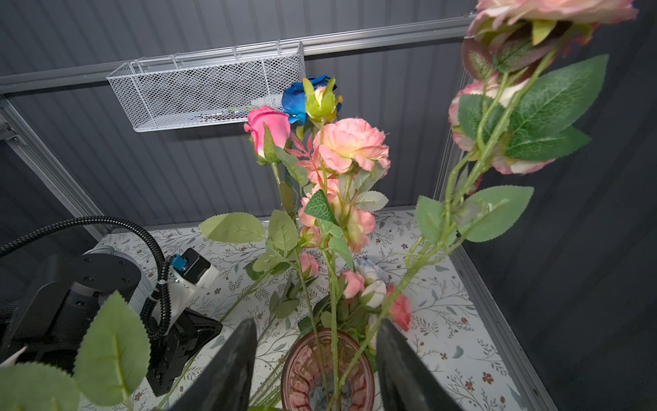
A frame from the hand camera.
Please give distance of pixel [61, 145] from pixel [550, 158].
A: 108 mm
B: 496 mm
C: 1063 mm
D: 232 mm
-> C: 1063 mm
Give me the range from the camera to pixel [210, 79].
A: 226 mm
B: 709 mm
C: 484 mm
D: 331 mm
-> C: 484 mm
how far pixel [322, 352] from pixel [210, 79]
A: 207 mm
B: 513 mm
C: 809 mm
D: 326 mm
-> B: 513 mm
